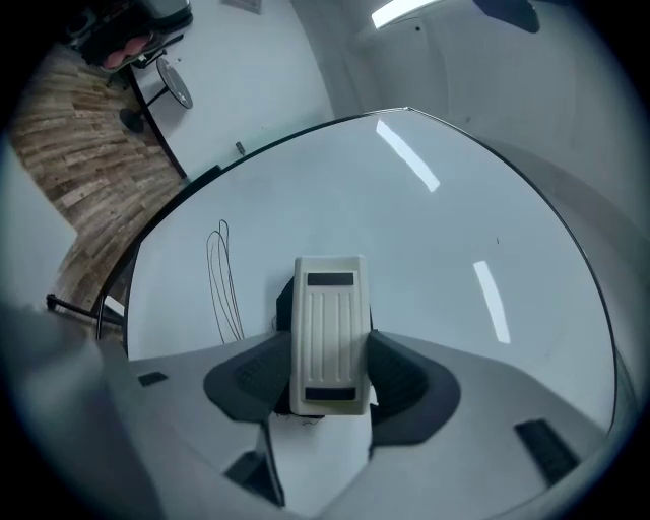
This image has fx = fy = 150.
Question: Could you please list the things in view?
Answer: There is a pale ribbed block between dark gripper fingers, a glossy white surface with a dark rim, a thin looped wire, a round object on a stand, and a wood-look floor.

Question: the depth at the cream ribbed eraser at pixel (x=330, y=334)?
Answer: 4.0in

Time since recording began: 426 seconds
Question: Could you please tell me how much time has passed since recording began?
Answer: 426 seconds have passed since recording began.

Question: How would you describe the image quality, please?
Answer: Slightly soft, with fisheye distortion and dark corners.

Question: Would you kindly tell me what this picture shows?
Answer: A gripper with dark fingers holds a pale, ribbed rectangular object over a shiny white surface that reflects bright lights.

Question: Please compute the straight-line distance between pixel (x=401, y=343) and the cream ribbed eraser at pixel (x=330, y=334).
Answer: 1.9in

